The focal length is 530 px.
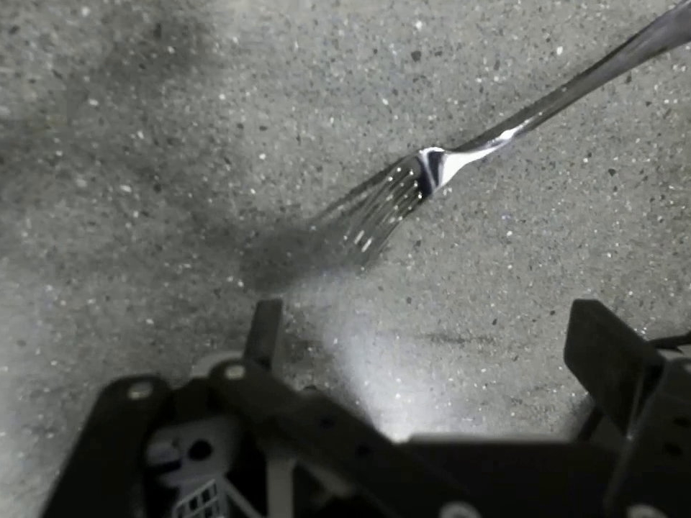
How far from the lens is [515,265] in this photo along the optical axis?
0.940ft

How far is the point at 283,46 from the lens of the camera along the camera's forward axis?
185 mm

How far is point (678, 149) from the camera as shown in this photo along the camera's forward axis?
0.914 feet

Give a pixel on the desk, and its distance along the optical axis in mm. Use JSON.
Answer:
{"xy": [565, 237], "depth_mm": 287}

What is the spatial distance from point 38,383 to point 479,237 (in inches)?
8.45

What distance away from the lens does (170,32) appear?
0.562 feet

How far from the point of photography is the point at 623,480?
77 millimetres

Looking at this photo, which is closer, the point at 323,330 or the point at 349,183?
the point at 349,183

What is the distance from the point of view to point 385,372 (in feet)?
0.981

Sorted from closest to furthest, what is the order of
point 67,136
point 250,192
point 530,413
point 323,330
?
1. point 67,136
2. point 250,192
3. point 323,330
4. point 530,413

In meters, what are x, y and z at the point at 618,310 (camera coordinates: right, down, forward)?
(0.172, 0.032, 0.340)

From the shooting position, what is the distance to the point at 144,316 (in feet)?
0.740

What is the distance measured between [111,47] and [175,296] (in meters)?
0.102

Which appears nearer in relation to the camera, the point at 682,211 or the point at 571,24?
the point at 571,24

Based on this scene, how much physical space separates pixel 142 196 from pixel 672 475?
18.1 cm

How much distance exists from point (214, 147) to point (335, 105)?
4.9 cm

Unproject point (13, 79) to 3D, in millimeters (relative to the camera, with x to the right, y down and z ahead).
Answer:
(-105, -57, 163)

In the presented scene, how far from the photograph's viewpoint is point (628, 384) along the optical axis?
132 mm
